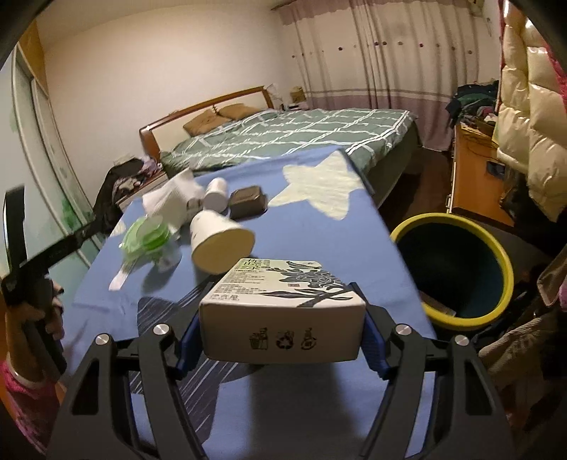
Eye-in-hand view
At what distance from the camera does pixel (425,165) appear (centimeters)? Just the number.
202
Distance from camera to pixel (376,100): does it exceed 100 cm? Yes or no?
Yes.
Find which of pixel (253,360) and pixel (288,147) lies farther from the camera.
pixel (288,147)
